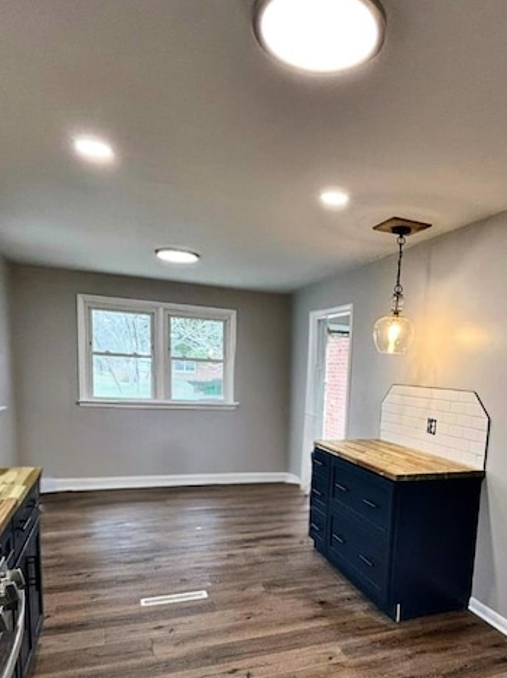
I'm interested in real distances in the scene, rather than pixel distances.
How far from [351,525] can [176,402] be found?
345cm

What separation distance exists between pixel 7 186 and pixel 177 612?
2.69m

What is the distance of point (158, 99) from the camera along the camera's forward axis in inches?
87.7

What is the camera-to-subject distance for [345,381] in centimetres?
512

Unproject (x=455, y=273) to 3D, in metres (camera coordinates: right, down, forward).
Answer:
(1.37, -0.42, 3.43)

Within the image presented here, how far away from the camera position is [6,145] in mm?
2861

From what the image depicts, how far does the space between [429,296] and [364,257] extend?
0.91m

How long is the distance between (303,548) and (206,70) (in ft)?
11.0

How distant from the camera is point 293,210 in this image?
3.41 metres

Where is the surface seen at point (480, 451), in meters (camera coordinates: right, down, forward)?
(1.43, 0.70, 2.97)

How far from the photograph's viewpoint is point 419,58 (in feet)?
5.79

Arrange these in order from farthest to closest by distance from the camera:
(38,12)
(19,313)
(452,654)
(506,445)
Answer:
(19,313)
(506,445)
(452,654)
(38,12)

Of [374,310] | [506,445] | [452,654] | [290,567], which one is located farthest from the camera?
[374,310]

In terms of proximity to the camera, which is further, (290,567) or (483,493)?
(290,567)

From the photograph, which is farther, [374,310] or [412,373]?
[374,310]

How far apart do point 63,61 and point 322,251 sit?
103 inches

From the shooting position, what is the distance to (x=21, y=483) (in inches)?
96.8

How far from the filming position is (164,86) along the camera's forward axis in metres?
2.13

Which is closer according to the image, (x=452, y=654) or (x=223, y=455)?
(x=452, y=654)

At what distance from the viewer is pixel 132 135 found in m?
2.59

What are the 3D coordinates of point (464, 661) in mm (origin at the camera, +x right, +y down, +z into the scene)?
(1098, 1685, 2262)

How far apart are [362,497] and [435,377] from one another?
3.40 feet

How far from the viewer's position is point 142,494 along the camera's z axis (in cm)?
584
